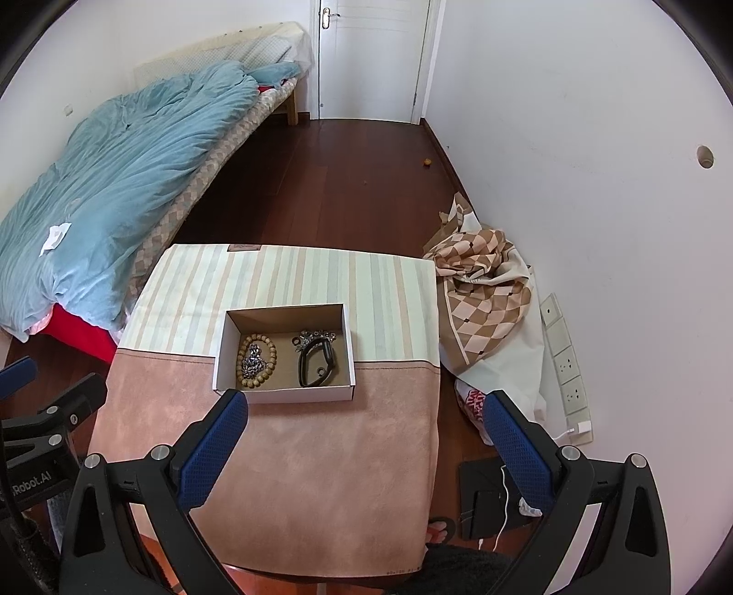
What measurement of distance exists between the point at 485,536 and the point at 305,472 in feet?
2.230

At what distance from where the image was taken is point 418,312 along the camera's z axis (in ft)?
1.575

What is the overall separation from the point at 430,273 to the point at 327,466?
388 millimetres

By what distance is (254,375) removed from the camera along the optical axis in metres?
0.396

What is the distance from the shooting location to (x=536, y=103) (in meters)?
0.627

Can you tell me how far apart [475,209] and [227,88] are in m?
1.408

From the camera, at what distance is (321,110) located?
1.947 meters

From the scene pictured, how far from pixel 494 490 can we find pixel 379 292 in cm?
70.1

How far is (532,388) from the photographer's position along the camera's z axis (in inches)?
25.88

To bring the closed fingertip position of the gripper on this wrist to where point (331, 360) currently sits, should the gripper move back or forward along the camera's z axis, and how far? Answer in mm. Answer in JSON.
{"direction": "forward", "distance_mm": 261}

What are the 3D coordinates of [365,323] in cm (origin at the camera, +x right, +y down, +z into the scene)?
(0.2, 2.0, 46.2)

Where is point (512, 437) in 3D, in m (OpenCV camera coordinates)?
(0.051, 0.044, 0.081)

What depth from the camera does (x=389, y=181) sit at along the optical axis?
1.482m

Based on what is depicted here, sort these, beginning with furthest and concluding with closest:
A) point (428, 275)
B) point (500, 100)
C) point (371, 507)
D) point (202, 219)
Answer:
point (202, 219) → point (500, 100) → point (428, 275) → point (371, 507)

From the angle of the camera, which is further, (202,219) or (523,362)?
(202,219)

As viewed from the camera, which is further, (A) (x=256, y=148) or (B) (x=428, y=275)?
(A) (x=256, y=148)

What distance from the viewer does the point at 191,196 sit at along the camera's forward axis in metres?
0.682

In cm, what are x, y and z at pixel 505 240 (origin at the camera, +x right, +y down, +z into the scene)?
(53.0, -26.3, 94.1)

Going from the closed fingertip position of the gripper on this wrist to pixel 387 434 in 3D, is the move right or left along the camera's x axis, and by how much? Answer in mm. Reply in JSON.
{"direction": "right", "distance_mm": 32}

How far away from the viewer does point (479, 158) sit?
1.143 m

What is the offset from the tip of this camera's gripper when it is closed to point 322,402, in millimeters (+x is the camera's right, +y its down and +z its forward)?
(-60, 93, 256)

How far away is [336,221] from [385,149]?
0.873 meters

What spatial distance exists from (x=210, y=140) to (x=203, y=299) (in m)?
0.648

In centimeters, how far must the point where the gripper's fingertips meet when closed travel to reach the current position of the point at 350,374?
21.5

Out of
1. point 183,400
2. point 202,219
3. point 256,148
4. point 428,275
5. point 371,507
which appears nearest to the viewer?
point 371,507

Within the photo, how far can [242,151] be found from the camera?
1634mm

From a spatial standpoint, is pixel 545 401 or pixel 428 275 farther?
pixel 545 401
